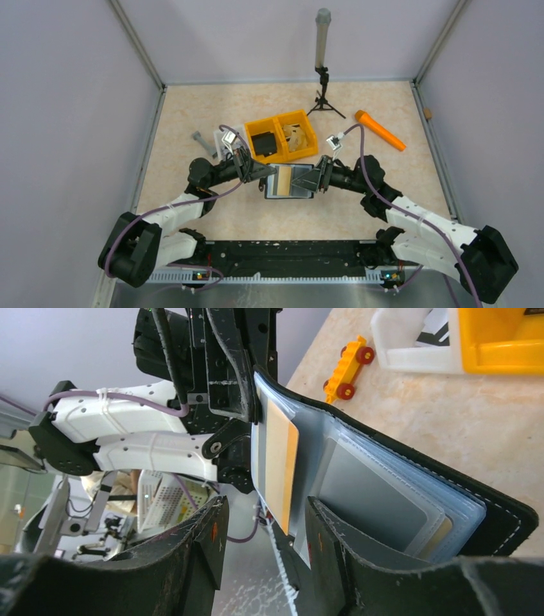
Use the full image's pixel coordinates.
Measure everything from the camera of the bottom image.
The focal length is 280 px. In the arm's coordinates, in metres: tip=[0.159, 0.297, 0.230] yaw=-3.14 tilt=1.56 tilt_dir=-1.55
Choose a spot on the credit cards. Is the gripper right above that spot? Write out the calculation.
Credit cards: at (283, 459)
Where the gripper would land: (467, 573)
Gap right in the image ≈ 0.014 m (measured in the arm's xy plane; from this camera angle, the point appears left of the landing spot)
Gap up in the image ≈ 0.021 m
Image right, in the arm's axes = (cos(yaw), sin(yaw)) = (cos(-3.14), sin(-3.14)) = (-1.000, -0.002)
Image up, in the arm's axes = (-sin(yaw), cos(yaw)) = (0.002, -1.000)
Move = gap right × image right + gap up × image up = 0.014 × (-1.000, -0.002) + 0.021 × (0.002, -1.000) = (-0.014, -0.021) m
Target = tip + move = (0.159, 0.297) + (-0.014, -0.021) = (0.145, 0.276) m
Distance to move = √((-0.014)² + (-0.021)²) = 0.025 m
Lined up (within 0.02 m)? 0.025 ≥ 0.02, so no
